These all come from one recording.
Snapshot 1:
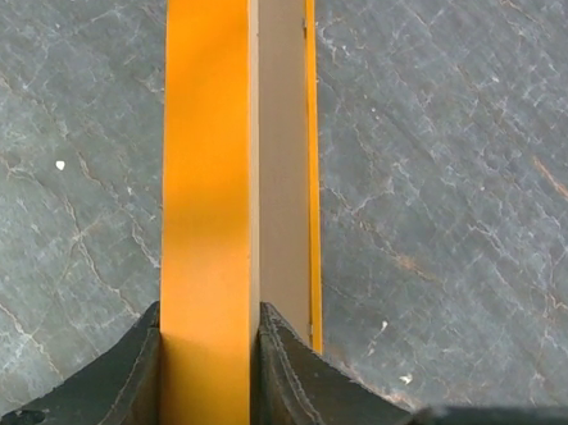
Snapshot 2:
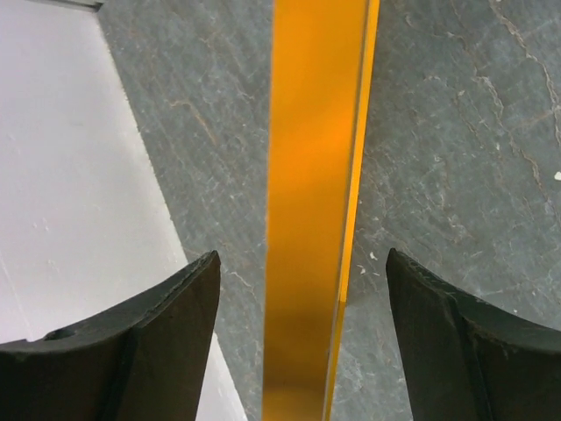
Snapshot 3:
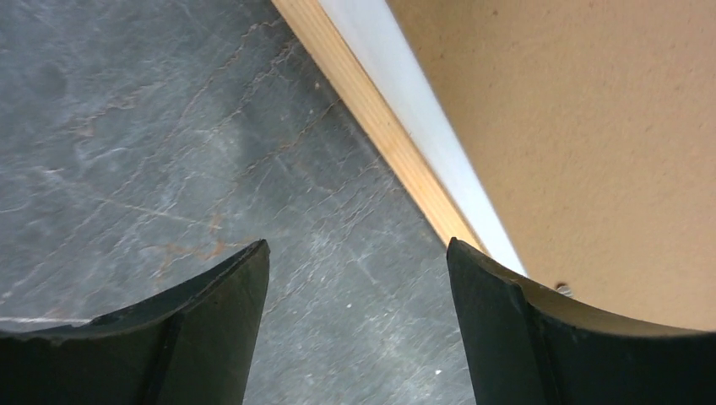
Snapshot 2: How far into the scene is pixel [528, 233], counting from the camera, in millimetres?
About 330mm.
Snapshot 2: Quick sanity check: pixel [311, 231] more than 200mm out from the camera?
No.
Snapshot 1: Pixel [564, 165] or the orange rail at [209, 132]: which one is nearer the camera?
The orange rail at [209, 132].
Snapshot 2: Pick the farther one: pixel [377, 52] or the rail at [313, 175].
Pixel [377, 52].
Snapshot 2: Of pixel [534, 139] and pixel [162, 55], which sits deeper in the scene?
Pixel [162, 55].
